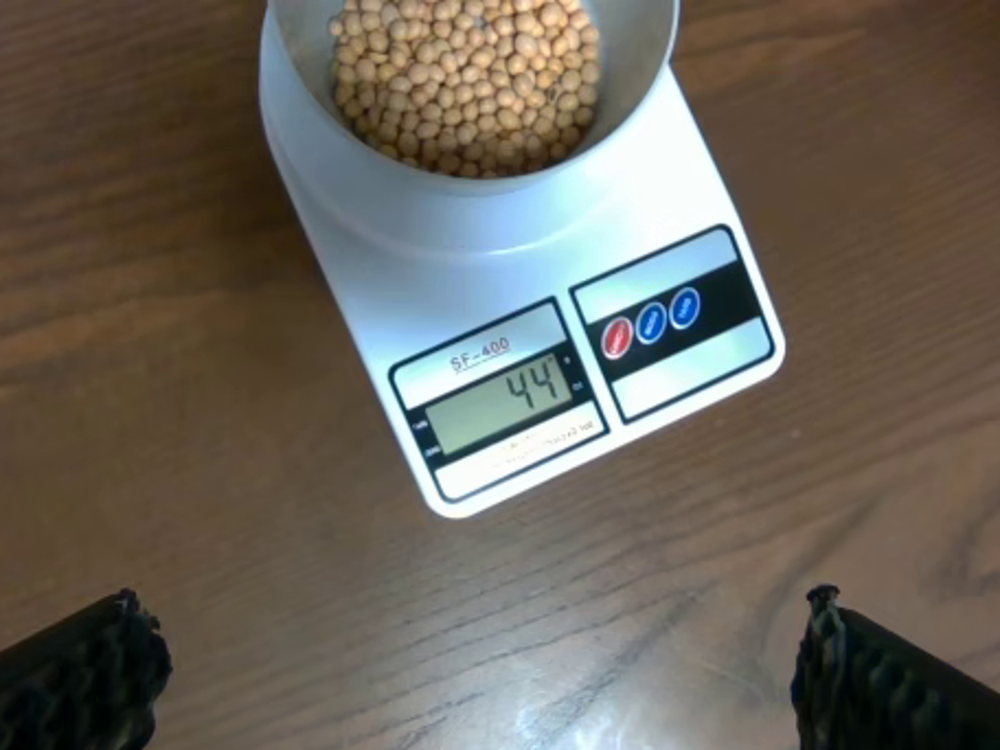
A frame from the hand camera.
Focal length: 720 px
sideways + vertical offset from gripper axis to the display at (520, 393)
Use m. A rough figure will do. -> right 0.01 metres / down 0.04 metres
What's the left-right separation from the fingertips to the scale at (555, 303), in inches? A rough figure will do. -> 1 inch to the right
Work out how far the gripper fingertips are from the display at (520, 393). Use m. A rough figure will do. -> 0.17 metres
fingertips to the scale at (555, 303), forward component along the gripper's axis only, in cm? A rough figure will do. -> 18 centimetres
